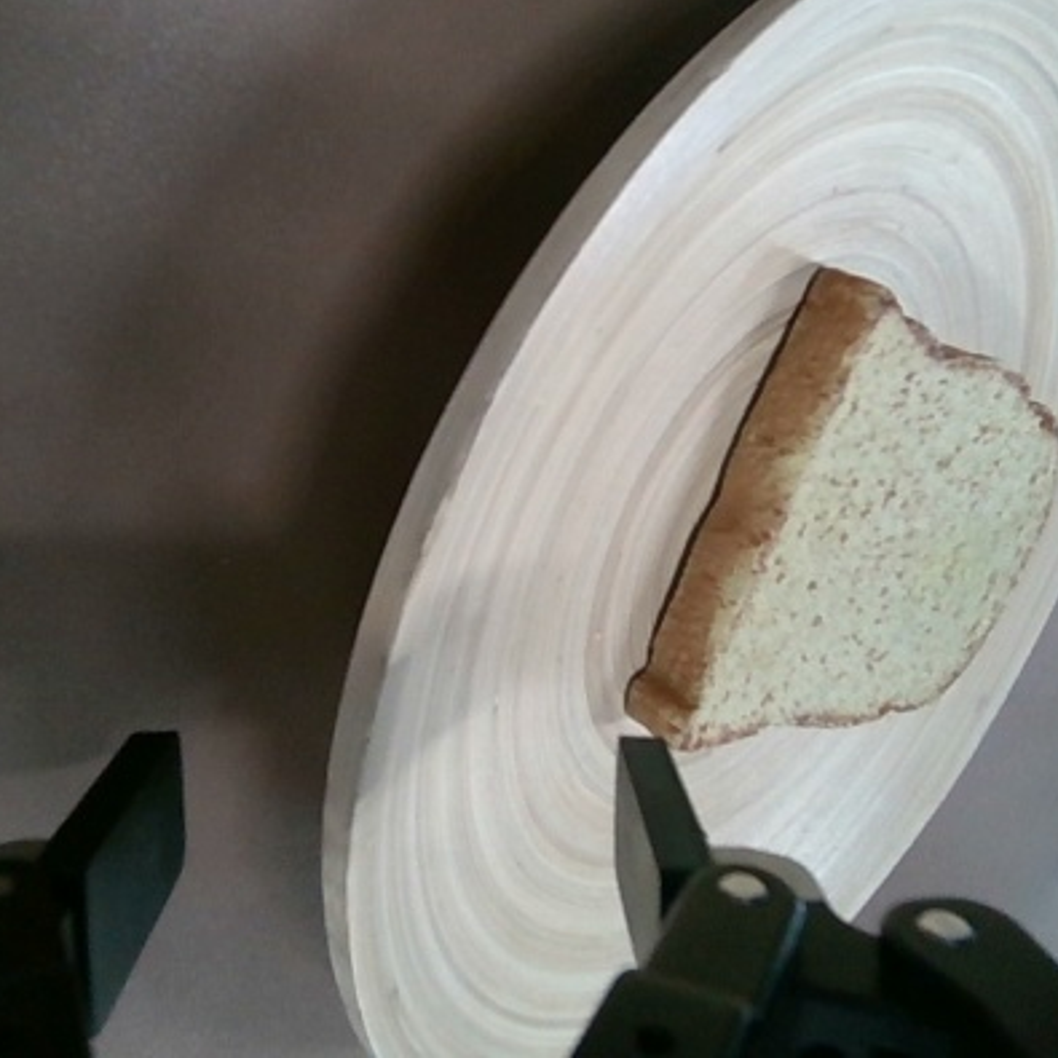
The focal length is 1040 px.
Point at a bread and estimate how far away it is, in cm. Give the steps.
Location: (885, 537)
Edges: (772, 726), (953, 346)
Size in pixels = √((953 − 772)² + (726 − 346)²) = 421 px
Actual size ≈ 11.0 cm
Depth = focal length × actual size / size in pixels = 1040 × 11.0 / 421 = 27.2 cm
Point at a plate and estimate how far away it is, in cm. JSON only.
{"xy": [534, 845], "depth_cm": 24.2}
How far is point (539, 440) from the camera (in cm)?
17.6
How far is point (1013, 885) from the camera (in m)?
0.741
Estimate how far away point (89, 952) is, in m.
0.119
